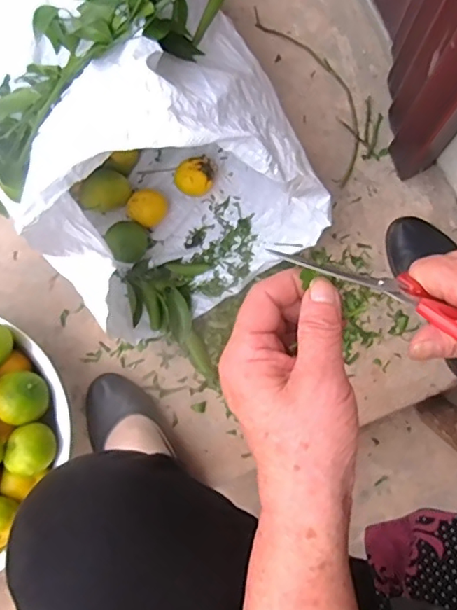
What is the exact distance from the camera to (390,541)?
1.448ft

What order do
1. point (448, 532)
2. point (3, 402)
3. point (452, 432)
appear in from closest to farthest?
point (448, 532) < point (3, 402) < point (452, 432)

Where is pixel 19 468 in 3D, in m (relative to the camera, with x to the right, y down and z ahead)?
(-0.240, 0.187, 0.618)

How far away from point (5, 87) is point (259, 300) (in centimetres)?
46.9

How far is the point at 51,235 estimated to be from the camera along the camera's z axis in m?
0.550

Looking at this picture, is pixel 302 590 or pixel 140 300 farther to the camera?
pixel 140 300

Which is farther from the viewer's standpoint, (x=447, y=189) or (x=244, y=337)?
(x=447, y=189)

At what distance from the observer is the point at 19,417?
2.056 feet

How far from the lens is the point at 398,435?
81.3cm

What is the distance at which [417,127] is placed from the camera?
0.708 m

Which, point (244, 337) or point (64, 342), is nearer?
point (244, 337)

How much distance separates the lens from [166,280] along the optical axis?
29.27 inches

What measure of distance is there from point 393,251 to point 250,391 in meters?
0.527

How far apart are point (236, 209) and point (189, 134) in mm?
284

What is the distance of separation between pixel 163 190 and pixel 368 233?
1.015 feet

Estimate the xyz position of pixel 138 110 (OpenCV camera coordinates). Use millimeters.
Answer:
(-82, -177, 473)

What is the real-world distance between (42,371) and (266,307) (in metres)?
0.482

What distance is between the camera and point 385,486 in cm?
79.7

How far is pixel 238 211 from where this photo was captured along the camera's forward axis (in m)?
0.758

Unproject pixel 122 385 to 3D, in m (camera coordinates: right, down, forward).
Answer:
(-0.143, 0.109, 0.721)

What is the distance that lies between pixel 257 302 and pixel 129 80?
0.319 m

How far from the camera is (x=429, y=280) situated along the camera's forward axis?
0.296m

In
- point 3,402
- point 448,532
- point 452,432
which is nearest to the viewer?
point 448,532
